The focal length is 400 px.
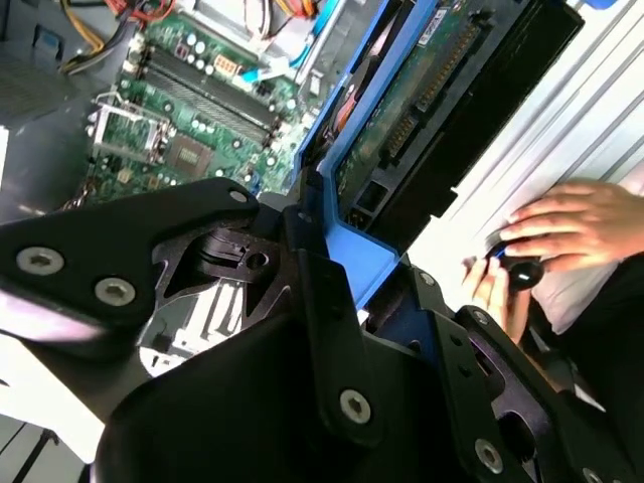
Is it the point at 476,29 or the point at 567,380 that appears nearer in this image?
the point at 476,29

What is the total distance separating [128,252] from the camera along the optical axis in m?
0.075

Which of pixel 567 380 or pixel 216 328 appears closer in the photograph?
pixel 216 328

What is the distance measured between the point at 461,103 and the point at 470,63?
1.0 cm

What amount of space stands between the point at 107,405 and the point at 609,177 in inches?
20.96

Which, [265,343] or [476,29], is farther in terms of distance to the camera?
[476,29]

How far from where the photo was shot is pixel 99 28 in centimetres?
36.2

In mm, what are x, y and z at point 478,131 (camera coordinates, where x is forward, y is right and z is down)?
(115, 46, -31)

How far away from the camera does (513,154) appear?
0.433 meters

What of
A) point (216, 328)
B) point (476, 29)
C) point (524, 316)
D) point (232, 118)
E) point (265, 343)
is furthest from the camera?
point (524, 316)

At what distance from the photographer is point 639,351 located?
26.47 inches

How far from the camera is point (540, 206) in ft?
1.446

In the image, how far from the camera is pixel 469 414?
7.7 cm

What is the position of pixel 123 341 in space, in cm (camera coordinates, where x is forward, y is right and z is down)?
(6.5, -3.3, 1.7)

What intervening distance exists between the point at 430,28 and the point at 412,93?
0.023 metres

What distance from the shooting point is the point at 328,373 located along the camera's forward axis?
0.224ft

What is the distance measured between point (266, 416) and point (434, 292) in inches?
2.94

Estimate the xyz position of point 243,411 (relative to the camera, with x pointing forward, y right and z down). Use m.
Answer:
(0.063, -0.012, 0.027)

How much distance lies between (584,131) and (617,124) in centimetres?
3.3

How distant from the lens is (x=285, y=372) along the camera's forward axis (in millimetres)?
73

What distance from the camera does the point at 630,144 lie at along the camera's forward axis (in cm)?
42.4

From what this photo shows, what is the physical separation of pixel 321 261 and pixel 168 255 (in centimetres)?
3.5

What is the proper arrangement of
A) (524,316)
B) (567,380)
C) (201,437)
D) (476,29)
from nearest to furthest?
1. (201,437)
2. (476,29)
3. (524,316)
4. (567,380)
